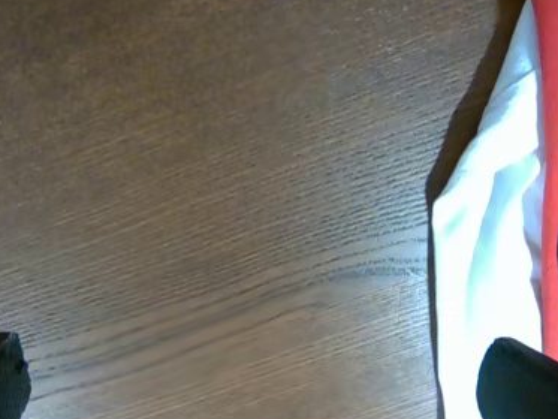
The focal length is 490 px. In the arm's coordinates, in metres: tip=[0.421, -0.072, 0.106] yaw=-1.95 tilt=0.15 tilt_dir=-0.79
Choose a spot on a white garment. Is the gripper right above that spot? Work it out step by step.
White garment: at (482, 259)
Spot straight below the gripper: (238, 182)
Offset right in the picture ≈ 0.110 m
Offset up in the picture ≈ -0.037 m
Picture right, in the arm's axes = (cos(yaw), sin(yaw)) = (cos(-1.95), sin(-1.95)) = (-0.370, -0.929)
Picture up, in the arm's axes = (-sin(yaw), cos(yaw)) = (0.929, -0.370)
Move = offset right × picture right + offset up × picture up = 0.110 × (-0.370, -0.929) + (-0.037) × (0.929, -0.370) = (-0.075, -0.089) m
New position = tip + move = (0.421, -0.072) + (-0.075, -0.089) = (0.346, -0.161) m
Distance to move = √((-0.075)² + (-0.089)²) = 0.116 m
Lined up (within 0.02 m)? 0.116 ≥ 0.02, so no
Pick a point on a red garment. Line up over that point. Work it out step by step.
Red garment: at (555, 95)
Spot straight below the gripper: (238, 182)
Offset right in the picture ≈ 0.122 m
Offset up in the picture ≈ 0.040 m
Picture right, in the arm's axes = (cos(yaw), sin(yaw)) = (cos(-1.95), sin(-1.95)) = (-0.370, -0.929)
Picture up, in the arm's axes = (-sin(yaw), cos(yaw)) = (0.929, -0.370)
Move = offset right × picture right + offset up × picture up = 0.122 × (-0.370, -0.929) + 0.040 × (0.929, -0.370) = (-0.008, -0.128) m
New position = tip + move = (0.421, -0.072) + (-0.008, -0.128) = (0.413, -0.200) m
Distance to move = √((-0.008)² + (-0.128)²) = 0.128 m
Already lined up (within 0.02 m)? 0.128 ≥ 0.02, so no
